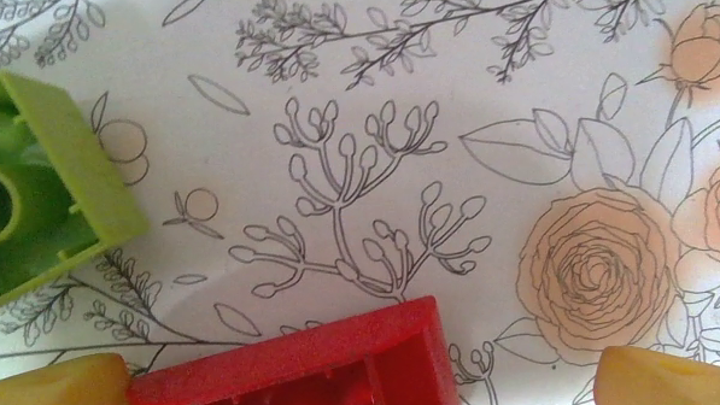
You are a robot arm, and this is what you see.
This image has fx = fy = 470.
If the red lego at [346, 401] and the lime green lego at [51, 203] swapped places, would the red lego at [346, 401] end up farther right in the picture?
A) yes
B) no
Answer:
B)
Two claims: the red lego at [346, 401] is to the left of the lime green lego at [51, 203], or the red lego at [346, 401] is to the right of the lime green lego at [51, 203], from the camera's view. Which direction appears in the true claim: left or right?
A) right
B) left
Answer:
A)
